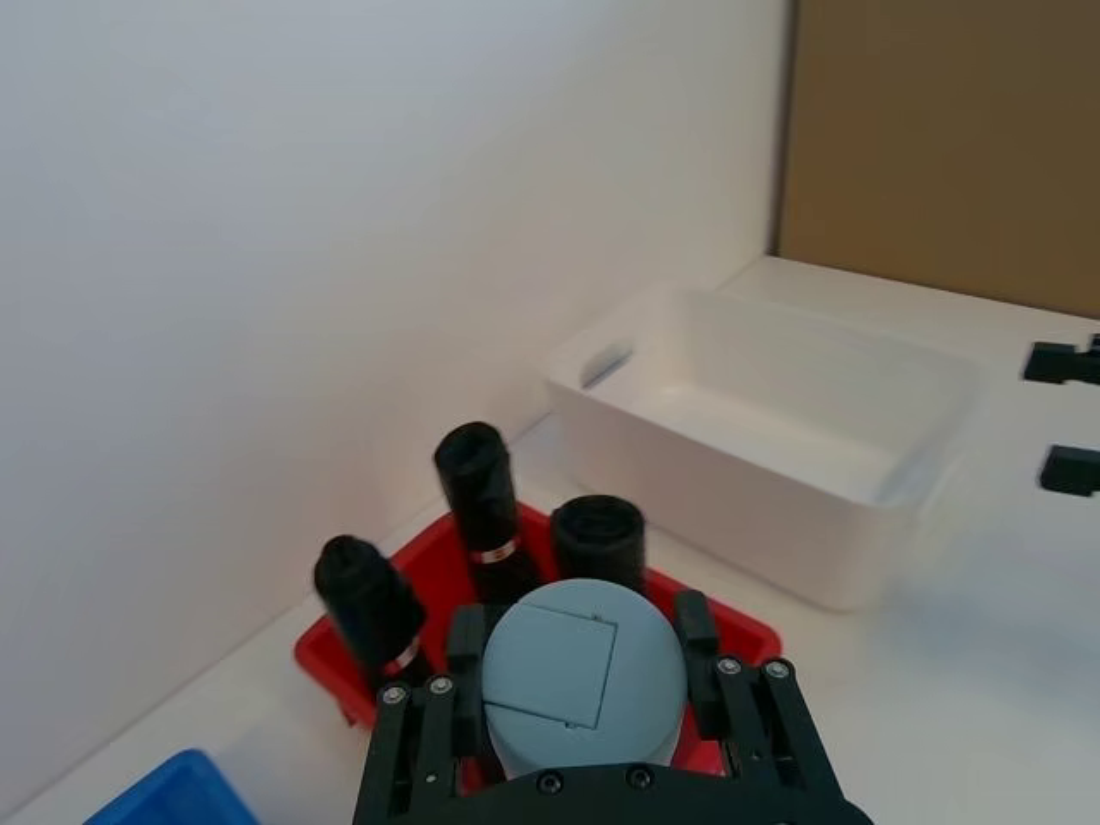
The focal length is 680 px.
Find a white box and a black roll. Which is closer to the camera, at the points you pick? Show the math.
White box: pixel (784, 439), depth ≈ 61.6 cm
Black roll: pixel (597, 531), depth ≈ 33.3 cm
Comparison: 33.3 < 61.6
Answer: black roll
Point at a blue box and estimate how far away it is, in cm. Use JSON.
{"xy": [184, 791], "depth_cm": 35.6}
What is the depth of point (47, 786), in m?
0.422
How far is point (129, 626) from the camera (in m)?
0.429
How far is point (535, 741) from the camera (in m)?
0.161
